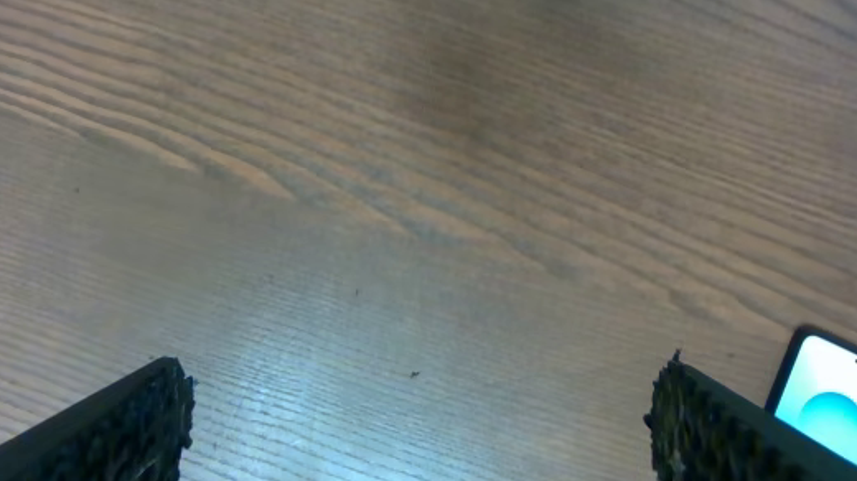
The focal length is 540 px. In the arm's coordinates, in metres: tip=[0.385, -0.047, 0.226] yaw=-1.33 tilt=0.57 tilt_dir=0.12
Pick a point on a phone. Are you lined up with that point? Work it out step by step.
Phone: at (841, 407)
Spot straight below the gripper: (395, 297)
Offset right in the picture ≈ 0.271 m
Offset up in the picture ≈ -0.065 m
Picture right, in the arm's axes = (cos(yaw), sin(yaw)) = (cos(-1.33), sin(-1.33)) = (0.238, -0.971)
Picture up, in the arm's axes = (-sin(yaw), cos(yaw)) = (0.971, 0.238)
Move = offset right × picture right + offset up × picture up = 0.271 × (0.238, -0.971) + (-0.065) × (0.971, 0.238) = (0.001, -0.279) m
Goal = tip + move = (0.385, -0.047) + (0.001, -0.279) = (0.386, -0.326) m
Distance to move = √(0.001² + (-0.279)²) = 0.279 m
Lined up (within 0.02 m)? 0.279 ≥ 0.02, so no
